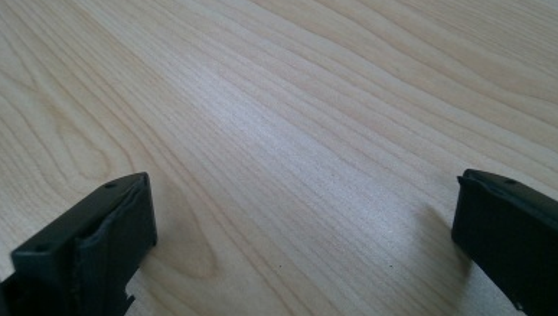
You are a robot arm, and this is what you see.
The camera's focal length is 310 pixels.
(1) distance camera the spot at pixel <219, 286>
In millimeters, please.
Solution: 90 mm
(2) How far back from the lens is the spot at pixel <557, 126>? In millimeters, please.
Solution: 116 mm
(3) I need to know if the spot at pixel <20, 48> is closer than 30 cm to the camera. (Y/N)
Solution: Y
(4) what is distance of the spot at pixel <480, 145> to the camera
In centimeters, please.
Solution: 11.2 cm
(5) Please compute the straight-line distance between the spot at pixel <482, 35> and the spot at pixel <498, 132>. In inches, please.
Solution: 2.0 in
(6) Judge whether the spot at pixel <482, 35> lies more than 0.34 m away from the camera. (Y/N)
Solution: N
